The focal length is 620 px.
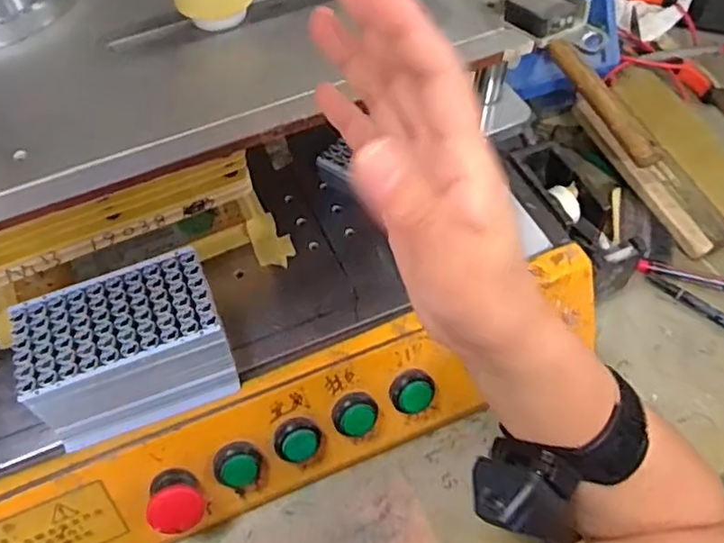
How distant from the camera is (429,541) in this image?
0.44 m

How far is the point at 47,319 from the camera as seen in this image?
1.153 feet

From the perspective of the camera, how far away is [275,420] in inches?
16.27

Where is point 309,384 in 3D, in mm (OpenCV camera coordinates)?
(-36, 76, 414)

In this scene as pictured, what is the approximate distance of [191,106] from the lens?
1.086ft

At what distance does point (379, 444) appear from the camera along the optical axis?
460mm

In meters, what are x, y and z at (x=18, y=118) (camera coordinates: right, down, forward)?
(-0.189, -0.085, 0.329)

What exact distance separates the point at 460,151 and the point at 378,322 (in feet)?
0.70

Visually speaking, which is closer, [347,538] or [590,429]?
[590,429]

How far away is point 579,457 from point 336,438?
17.1 centimetres

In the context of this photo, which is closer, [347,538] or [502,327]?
[502,327]

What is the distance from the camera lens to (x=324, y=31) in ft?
0.86

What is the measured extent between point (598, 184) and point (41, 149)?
49.9 centimetres

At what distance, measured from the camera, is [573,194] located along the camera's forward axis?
1.729 ft

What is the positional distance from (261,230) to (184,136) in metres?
0.16

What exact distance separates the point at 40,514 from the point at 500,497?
28.1 centimetres

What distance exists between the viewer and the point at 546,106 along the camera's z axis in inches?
26.34

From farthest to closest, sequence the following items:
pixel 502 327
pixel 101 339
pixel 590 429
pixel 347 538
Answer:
1. pixel 347 538
2. pixel 101 339
3. pixel 590 429
4. pixel 502 327

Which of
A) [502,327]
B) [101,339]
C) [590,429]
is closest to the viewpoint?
[502,327]

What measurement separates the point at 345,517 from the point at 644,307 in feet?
0.99

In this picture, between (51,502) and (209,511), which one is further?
(209,511)

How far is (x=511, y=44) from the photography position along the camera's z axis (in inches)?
14.58

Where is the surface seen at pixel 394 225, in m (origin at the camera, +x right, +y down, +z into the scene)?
(0.011, -0.016, 0.219)
